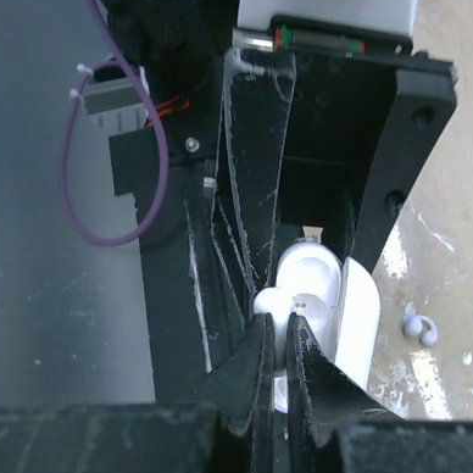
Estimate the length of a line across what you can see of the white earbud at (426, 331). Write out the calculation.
Actual size: about 2.9 cm
Edges: (406, 319), (437, 338)
Apparent size = sqrt((437 - 406)^2 + (338 - 319)^2) = 36 px
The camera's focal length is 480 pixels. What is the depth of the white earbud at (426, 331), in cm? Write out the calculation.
Distance = focal length * actual size / apparent size = 480 * 2.9 / 36 = 38.7 cm
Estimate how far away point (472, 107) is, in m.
0.45
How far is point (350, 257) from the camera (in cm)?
17.8
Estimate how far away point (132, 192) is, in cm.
44.9
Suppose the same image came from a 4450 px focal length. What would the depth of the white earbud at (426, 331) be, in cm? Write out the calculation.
Distance = focal length * actual size / apparent size = 4450 * 2.9 / 36 = 358.5 cm
